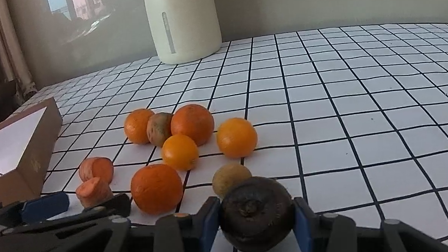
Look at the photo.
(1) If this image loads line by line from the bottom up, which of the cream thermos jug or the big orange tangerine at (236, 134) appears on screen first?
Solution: the big orange tangerine
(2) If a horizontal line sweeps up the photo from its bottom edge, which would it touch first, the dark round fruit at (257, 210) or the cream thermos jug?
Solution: the dark round fruit
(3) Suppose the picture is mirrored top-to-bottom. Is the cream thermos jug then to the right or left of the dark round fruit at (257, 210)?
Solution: left
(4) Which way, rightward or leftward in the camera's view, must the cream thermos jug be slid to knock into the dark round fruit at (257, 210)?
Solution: rightward
